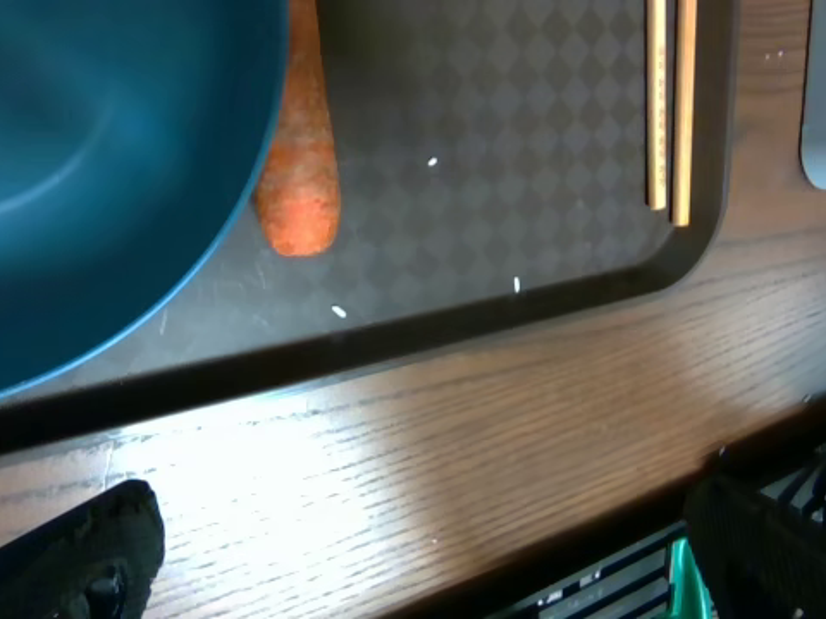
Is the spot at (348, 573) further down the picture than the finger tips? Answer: Yes.
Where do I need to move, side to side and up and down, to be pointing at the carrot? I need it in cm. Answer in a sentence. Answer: Pointing the fingers straight at the carrot calls for a shift of 3.7 cm to the left and 3.2 cm up.
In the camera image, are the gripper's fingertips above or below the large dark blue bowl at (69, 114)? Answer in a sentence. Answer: The gripper's fingertips appear below the large dark blue bowl at (69, 114) in the camera image.
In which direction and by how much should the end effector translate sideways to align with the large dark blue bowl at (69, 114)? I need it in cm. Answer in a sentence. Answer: Laterally, the large dark blue bowl lies away from the gripper tips by 10.6 cm to the left.
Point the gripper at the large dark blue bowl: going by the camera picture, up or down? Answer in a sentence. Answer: Per the wrist feed, pointing the jaws at the large dark blue bowl needs a move up.
